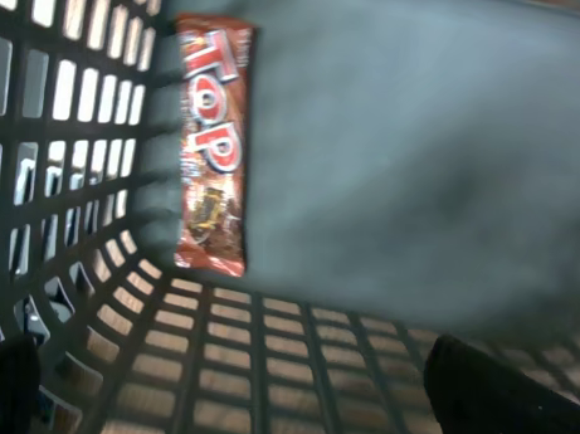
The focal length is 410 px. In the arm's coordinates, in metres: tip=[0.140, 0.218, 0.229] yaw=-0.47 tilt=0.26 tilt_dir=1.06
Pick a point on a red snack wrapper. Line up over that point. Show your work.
Red snack wrapper: pixel (217, 37)
Spot straight below the gripper: (225, 208)
Offset right in the image ≈ -0.006 m
Offset up in the image ≈ 0.111 m
Image right, in the arm's axes = (cos(yaw), sin(yaw)) = (cos(-0.47), sin(-0.47)) = (0.892, -0.453)
Image up, in the arm's axes = (-sin(yaw), cos(yaw)) = (0.453, 0.892)
Move = offset right × image right + offset up × image up = -0.006 × (0.892, -0.453) + 0.111 × (0.453, 0.892) = (0.045, 0.102) m
New position = tip + move = (0.140, 0.218) + (0.045, 0.102) = (0.185, 0.320) m
Length of the move = √(0.045² + 0.102²) = 0.111 m
Lined up already (within 0.02 m)? 0.111 ≥ 0.02, so no
